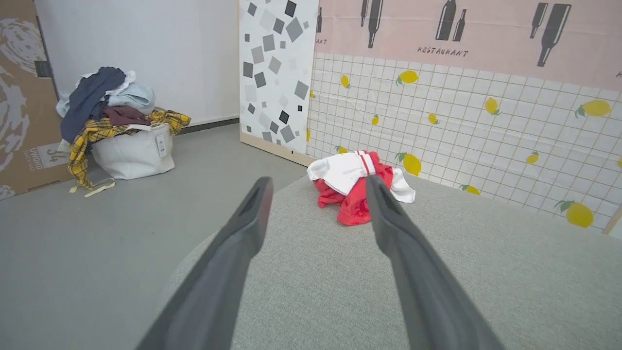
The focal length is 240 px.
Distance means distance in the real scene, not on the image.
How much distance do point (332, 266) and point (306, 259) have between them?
0.034m

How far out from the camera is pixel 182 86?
159.6 cm

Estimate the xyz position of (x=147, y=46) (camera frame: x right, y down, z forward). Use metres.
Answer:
(-0.951, -0.700, 1.355)

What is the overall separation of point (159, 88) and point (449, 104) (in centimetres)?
163.0

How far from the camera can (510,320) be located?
0.240m

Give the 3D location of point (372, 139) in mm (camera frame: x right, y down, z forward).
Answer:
(296, -126, 1114)

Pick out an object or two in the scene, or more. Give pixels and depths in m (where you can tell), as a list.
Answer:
- brown patterned cardboard sheet (19, 122)
- pink paper wall banner (485, 29): 0.776 m

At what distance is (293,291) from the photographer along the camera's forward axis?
10.63 inches

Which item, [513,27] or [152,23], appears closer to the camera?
[513,27]

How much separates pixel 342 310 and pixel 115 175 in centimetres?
132.1

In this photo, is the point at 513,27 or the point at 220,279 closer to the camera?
the point at 220,279

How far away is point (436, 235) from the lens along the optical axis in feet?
1.163

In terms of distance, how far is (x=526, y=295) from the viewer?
26.6 cm

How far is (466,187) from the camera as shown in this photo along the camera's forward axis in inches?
37.37

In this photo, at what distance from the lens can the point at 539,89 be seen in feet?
2.444

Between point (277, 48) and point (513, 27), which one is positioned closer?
point (513, 27)

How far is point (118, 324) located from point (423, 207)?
760mm

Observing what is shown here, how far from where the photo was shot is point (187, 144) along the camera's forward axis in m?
1.590
